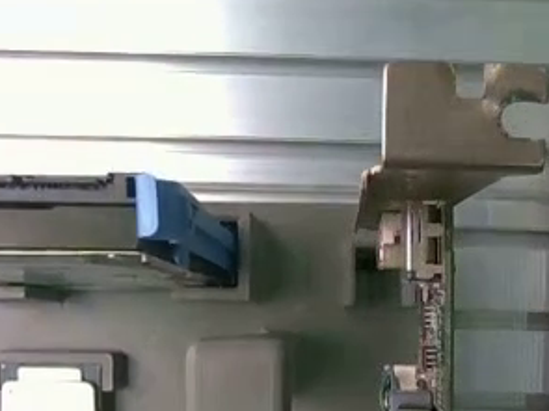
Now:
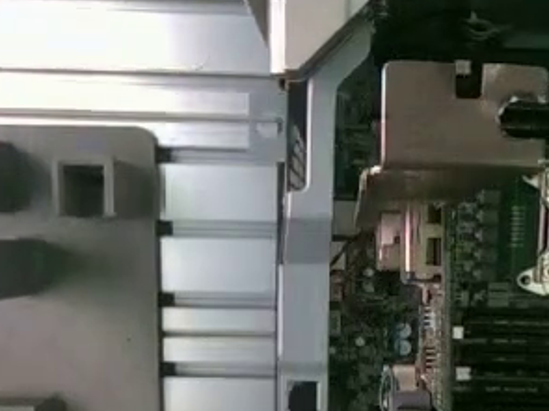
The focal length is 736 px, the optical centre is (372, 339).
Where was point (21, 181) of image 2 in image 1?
[275, 266]
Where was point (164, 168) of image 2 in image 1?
hidden
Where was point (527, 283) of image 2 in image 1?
out of view
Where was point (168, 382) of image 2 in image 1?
out of view
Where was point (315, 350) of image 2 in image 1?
out of view
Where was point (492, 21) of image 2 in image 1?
out of view
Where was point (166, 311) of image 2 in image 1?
out of view
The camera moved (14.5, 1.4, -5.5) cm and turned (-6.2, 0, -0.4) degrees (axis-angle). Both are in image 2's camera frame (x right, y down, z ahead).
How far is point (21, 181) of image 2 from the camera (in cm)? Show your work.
Same point in image 1: (275, 266)
Lens distortion: small
With the camera's turn undone = (275, 266) rotated by (6.2, 0, 0.4) degrees = (274, 184)
Disparity in x = 274 - 21 = 253 px
Pixels from centre = 274 - 372 = -98 px
Depth = (focal length × move right - pixels from centre × move ahead) / disparity = (736 × 14.5 - (-98) × (-5.5)) / 253 = (10672 - 539) / 253 = 10133 / 253 = 40.1 cm
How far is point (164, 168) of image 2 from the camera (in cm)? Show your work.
Same point in image 1: hidden, so can't triangulate
Depth ≈ 40.1 cm
